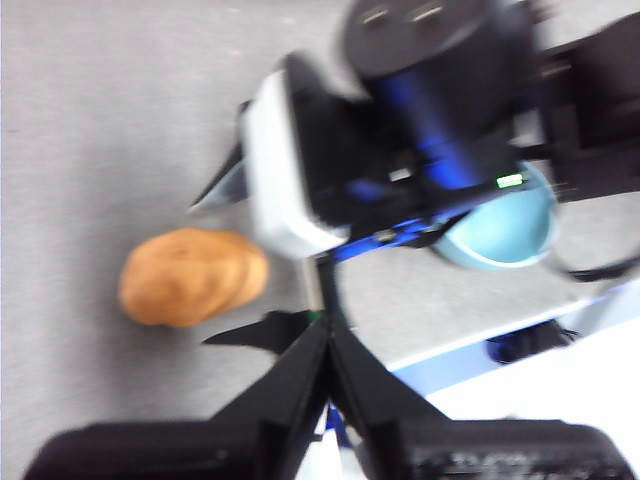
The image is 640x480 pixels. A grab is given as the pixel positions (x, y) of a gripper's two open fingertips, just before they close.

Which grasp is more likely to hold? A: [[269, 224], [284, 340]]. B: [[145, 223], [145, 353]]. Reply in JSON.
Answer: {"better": "B", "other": "misses"}

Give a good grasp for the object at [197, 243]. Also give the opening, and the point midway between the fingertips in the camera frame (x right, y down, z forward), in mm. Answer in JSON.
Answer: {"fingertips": [[193, 222], [204, 340]], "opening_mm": 83, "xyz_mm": [-87, 26, 307]}

